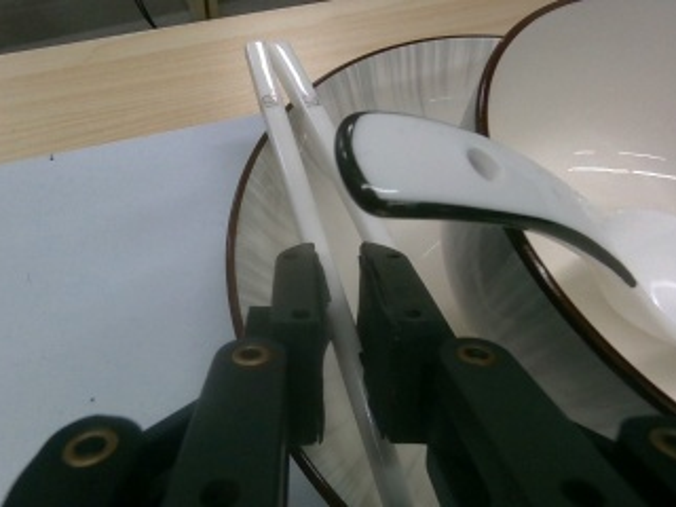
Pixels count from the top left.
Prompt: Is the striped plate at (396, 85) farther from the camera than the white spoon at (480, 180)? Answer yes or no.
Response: Yes.

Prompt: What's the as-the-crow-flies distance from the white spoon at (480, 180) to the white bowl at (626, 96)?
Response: 8.3 centimetres.

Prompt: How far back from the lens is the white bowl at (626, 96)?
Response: 12.3 centimetres.

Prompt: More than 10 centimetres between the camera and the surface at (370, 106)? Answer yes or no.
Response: Yes.

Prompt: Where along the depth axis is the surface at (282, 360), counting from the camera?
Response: 6.7 centimetres.

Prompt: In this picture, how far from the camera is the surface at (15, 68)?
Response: 21.2 centimetres.

